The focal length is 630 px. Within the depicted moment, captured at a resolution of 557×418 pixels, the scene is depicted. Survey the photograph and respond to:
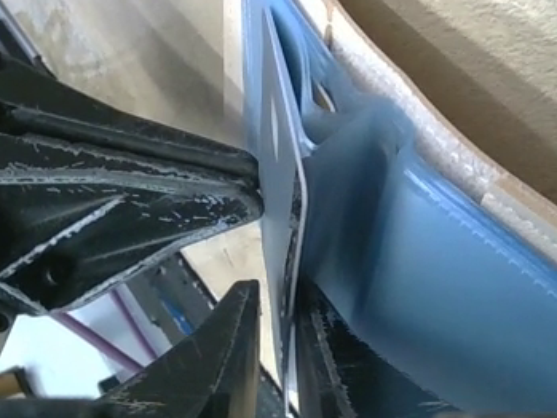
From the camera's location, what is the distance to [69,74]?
362 millimetres

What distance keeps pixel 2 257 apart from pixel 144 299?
9.64 inches

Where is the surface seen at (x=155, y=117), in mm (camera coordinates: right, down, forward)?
(-51, -38, 264)

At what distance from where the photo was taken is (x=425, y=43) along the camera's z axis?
0.117 m

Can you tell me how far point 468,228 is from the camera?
0.115 m

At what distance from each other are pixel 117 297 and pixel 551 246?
0.436 m

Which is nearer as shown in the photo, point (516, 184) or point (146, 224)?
point (516, 184)

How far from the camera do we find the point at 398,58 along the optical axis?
12.5cm

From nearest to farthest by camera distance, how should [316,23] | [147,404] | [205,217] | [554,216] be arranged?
[147,404] → [554,216] → [316,23] → [205,217]

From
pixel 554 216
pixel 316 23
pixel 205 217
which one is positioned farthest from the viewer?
pixel 205 217

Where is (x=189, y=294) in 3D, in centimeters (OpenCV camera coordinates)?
(-4.8, 4.6, 33.6)

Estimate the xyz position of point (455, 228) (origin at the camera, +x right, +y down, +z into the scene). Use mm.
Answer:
(33, 4, 117)

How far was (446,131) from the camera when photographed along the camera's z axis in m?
0.108

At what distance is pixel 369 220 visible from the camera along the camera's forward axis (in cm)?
13.7

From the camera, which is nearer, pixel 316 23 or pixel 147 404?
pixel 147 404

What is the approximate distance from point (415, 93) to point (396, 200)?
2.4cm

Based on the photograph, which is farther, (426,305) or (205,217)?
(205,217)

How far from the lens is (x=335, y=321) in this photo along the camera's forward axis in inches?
4.51

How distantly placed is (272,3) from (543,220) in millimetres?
77

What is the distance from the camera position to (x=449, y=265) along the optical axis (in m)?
0.123

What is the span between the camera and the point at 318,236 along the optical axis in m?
0.142

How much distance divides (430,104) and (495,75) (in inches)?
0.46
